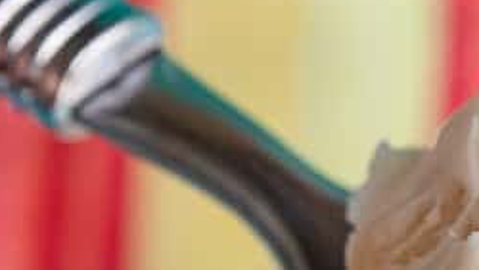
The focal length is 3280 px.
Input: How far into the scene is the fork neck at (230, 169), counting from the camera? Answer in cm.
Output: ~25.8 centimetres
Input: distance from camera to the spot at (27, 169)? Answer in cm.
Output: ~35.5 centimetres
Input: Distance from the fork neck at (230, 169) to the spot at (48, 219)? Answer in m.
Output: ~0.100 metres
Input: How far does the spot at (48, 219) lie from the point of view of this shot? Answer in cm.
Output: ~35.3 centimetres
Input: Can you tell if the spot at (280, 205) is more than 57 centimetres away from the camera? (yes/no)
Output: no
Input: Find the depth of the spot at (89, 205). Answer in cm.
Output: ~35.3 centimetres
